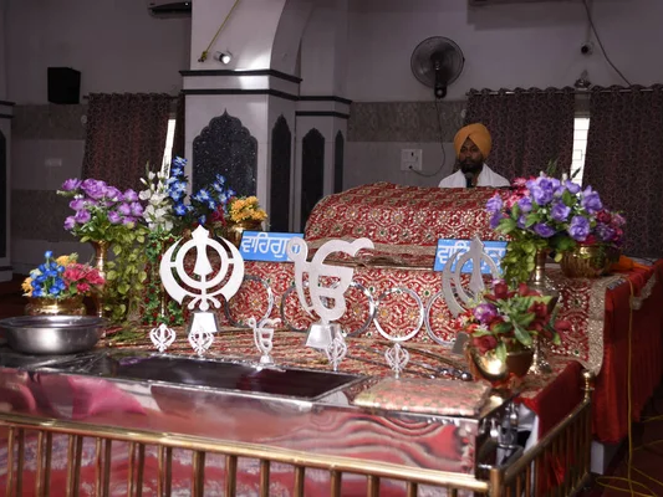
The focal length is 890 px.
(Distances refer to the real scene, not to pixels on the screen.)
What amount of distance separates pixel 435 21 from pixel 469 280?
6341 millimetres

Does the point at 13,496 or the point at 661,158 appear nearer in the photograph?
the point at 13,496

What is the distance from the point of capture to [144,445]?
2853mm

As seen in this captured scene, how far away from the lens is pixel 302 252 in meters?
3.99

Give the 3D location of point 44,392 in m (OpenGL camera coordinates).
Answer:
(-0.98, -0.49, -3.05)

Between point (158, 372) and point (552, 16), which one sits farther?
point (552, 16)

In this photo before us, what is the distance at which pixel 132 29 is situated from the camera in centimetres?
1125

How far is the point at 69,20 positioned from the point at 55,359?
935cm

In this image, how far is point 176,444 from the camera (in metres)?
2.67

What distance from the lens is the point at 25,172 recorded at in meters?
12.1

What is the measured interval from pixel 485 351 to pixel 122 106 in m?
8.90

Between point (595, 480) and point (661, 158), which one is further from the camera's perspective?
point (661, 158)

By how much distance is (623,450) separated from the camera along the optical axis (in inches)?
184

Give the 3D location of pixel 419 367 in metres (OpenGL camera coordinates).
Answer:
(0.35, -0.47, -3.49)

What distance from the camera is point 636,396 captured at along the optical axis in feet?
15.5

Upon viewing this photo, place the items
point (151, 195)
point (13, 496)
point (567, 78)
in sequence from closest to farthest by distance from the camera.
point (13, 496) → point (151, 195) → point (567, 78)

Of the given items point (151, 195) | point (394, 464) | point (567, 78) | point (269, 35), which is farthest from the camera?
point (567, 78)

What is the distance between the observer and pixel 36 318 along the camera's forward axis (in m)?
3.60

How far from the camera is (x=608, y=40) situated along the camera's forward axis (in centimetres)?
920

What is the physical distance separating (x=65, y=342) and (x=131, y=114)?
319 inches

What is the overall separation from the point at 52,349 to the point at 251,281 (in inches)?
60.6

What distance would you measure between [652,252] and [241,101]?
14.3ft

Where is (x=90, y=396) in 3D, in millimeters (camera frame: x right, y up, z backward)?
(-812, -500, -2996)
